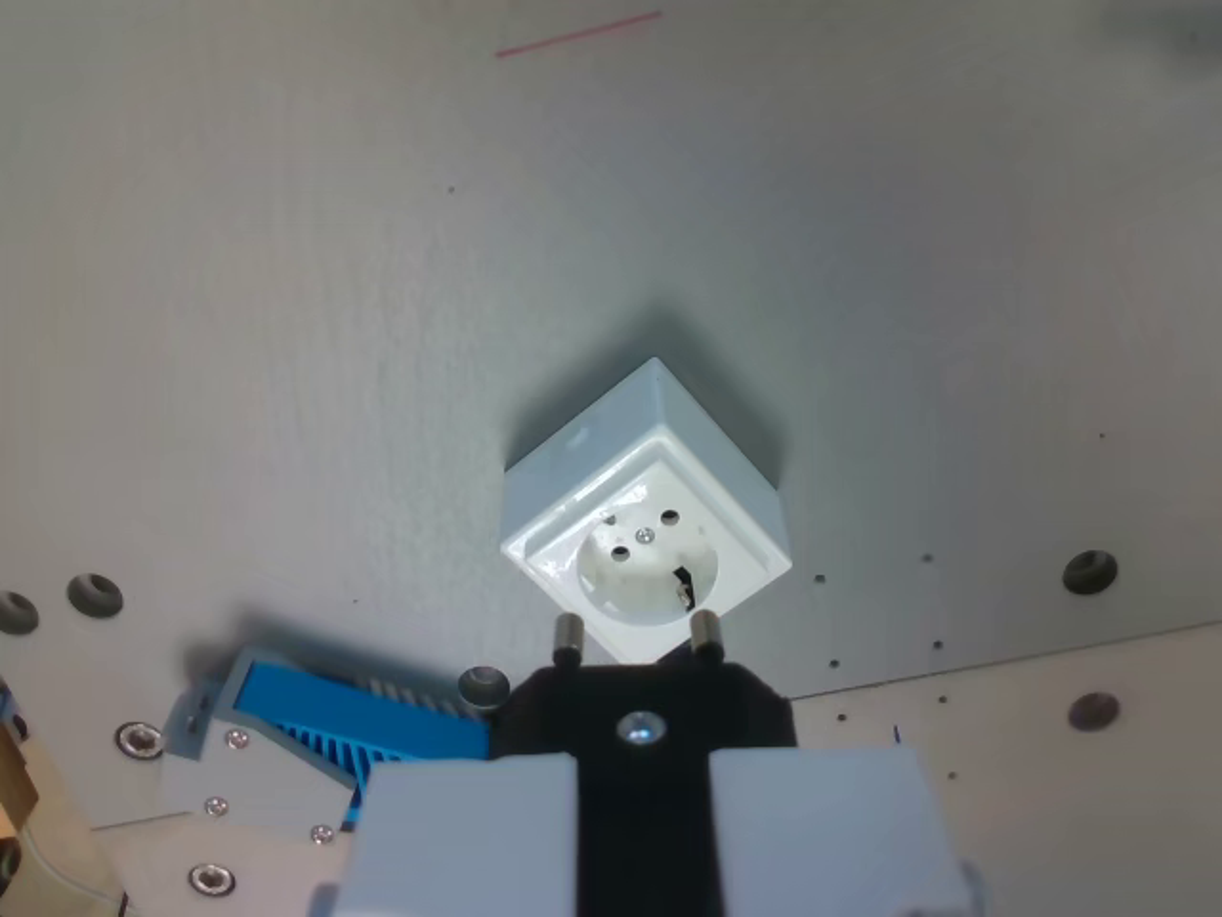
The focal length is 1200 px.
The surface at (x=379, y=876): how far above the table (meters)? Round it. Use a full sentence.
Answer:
Measured up from the table, the surface at (x=379, y=876) is at 0.25 metres.
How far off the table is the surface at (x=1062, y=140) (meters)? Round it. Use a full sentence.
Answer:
Relative to the table, the height of the surface at (x=1062, y=140) is 0.00 metres.
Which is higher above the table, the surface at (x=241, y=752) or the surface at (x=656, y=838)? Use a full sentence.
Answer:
The one that's higher is the surface at (x=656, y=838).
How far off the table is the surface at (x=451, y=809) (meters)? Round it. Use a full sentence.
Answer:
The surface at (x=451, y=809) is 0.24 metres above the table.
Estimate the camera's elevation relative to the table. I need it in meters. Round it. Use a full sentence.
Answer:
The camera is 0.32 metres above the table.
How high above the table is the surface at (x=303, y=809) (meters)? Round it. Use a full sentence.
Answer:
The surface at (x=303, y=809) is 0.04 metres above the table.
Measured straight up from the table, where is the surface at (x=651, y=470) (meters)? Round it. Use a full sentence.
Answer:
The surface at (x=651, y=470) is 0.05 metres above the table.
